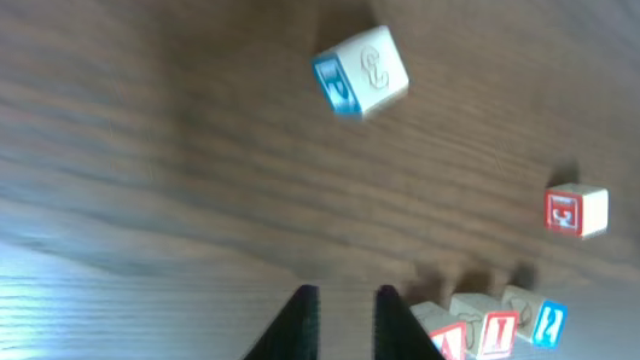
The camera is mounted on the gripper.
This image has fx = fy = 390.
Is the surface at (537,82) set back farther from the camera than the surface at (182,143)?
a: No b: Yes
Answer: b: Yes
How far is the surface at (617,340) from where the picture was taken?
a: 21.9 inches b: 14.1 inches
Answer: b: 14.1 inches
If I'm looking through this camera, how far away is the surface at (360,38)?
a: 6.7 inches b: 12.4 inches c: 22.8 inches
Answer: a: 6.7 inches
